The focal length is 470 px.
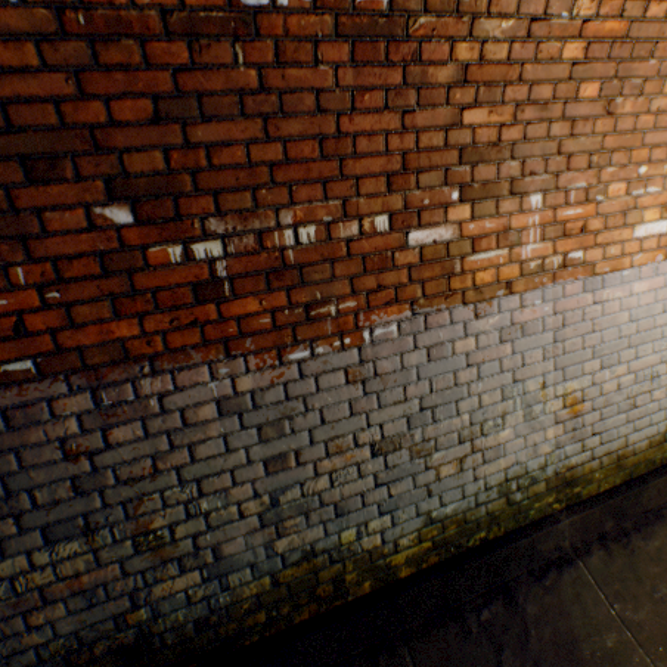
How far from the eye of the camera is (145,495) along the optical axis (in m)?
2.31

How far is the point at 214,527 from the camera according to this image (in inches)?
96.4

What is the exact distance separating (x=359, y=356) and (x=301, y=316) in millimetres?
377

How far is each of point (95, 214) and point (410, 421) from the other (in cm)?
180

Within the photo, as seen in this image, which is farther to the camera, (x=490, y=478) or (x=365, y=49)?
(x=490, y=478)

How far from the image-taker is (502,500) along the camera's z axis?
298cm

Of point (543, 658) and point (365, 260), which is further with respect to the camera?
point (543, 658)

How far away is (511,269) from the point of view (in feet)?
8.37

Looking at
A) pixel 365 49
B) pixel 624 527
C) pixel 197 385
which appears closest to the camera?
pixel 365 49

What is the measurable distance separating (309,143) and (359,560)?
7.32 feet

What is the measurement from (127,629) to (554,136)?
3240 mm

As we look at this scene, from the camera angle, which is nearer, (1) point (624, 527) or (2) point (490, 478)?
(2) point (490, 478)

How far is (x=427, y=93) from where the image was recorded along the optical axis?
2.05m

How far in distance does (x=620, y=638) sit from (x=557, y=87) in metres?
3.11

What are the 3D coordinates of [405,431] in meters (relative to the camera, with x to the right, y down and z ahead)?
(0.41, 0.54, 2.63)

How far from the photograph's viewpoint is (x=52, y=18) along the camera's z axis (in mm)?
1558

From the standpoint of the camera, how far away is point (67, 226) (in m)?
1.89

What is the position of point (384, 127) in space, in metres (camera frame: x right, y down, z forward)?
(0.24, -0.94, 2.07)

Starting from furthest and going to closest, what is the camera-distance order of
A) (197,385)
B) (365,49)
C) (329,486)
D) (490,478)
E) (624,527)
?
(624,527)
(490,478)
(329,486)
(197,385)
(365,49)

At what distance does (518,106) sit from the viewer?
87.0 inches

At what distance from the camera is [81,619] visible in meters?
2.37

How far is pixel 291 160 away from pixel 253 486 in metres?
1.57

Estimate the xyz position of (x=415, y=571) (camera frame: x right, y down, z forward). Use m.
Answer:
(0.51, 1.41, 2.90)
